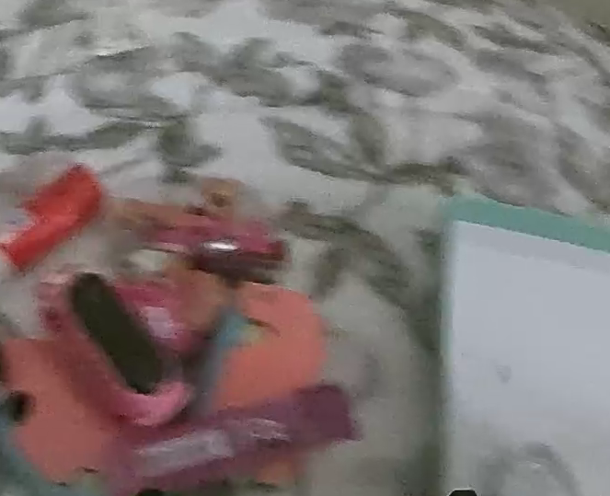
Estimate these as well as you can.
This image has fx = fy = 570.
Question: How far is pixel <139, 315> from me, looking through this camera? In centimeters, please.
Answer: 16.9

Question: Judging from the image, how far is pixel <36, 187> from pixel <174, 446>? In centimeters, please.
Answer: 15.1

Question: Find the distance between pixel <293, 367> and the camera. In centimeters, please.
Answer: 19.0

Question: Which one is closer up, pixel <286, 57> or pixel <36, 187>?
Answer: pixel <36, 187>

Question: distance camera pixel <510, 46>
In centimeters, please.
Answer: 34.9

Question: Let me know how far beyond pixel <174, 446> pixel <480, 364> sits along the viewing direction. In centimeters, please.
Answer: 5.8

